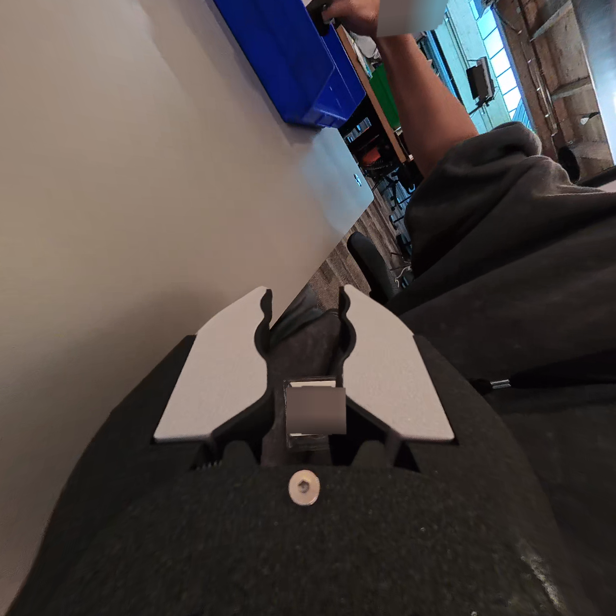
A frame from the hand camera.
Estimate depth: the bin at (293, 66). A rough figure will do.
36cm
What depth does the camera see the bench at (133, 166) at? A rough figure will do.
18cm
dist the surface at (415, 152) to the surface at (221, 217)? A rough figure will do.
39cm
Relative to the camera, is the surface at (98, 292) farther off than the surface at (81, 524)?
yes
